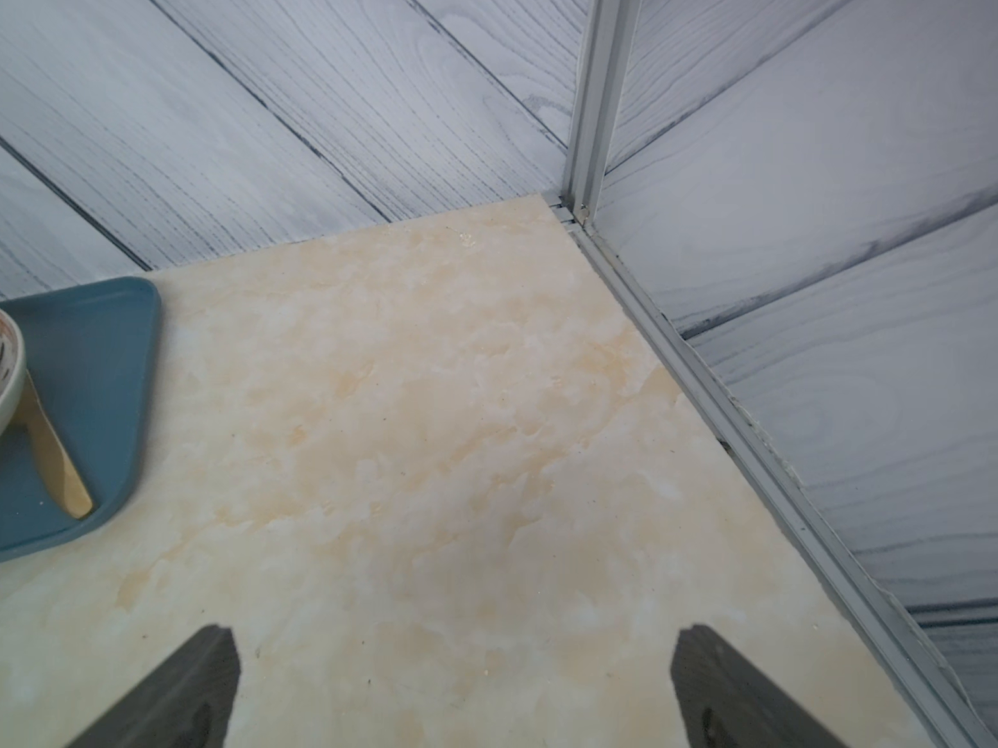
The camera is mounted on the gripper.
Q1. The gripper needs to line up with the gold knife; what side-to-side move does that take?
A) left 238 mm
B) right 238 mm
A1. A

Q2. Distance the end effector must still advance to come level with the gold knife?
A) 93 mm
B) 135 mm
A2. B

